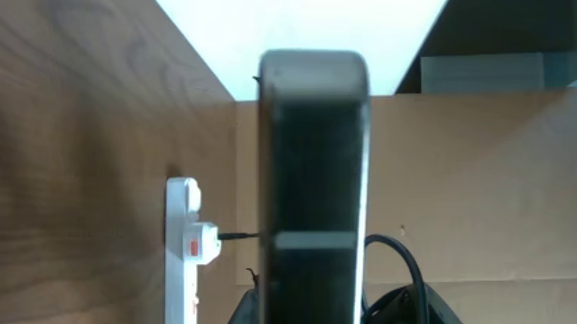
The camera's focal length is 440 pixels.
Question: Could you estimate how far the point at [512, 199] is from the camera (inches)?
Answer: 36.0 in

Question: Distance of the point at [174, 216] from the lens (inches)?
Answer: 21.4 in

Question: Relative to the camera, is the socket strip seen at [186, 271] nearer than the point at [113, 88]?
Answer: no

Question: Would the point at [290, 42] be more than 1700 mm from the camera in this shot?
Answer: no

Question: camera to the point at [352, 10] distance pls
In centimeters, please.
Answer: 56.8 cm

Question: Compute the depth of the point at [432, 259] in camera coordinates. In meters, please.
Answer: 0.920 m

